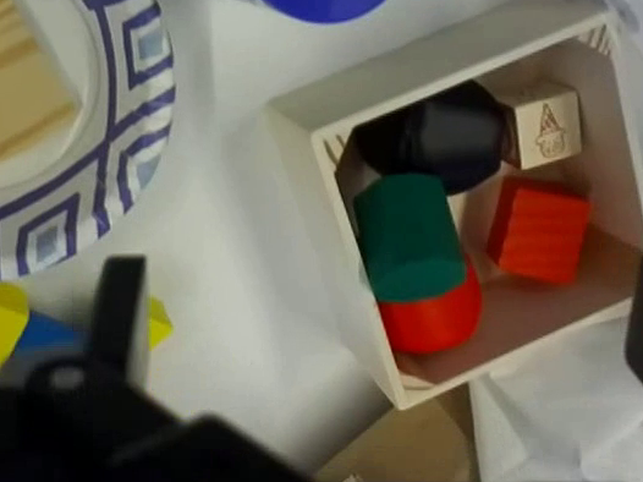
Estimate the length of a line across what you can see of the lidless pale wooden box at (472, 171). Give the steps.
Actual span ~ 14.2 cm
Endpoints: (420, 40), (543, 346)
Apparent span = sqrt((543 - 420)**2 + (346 - 40)**2) = 330 px
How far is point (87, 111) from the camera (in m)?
0.367
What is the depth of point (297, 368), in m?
0.435
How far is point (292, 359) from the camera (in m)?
0.433
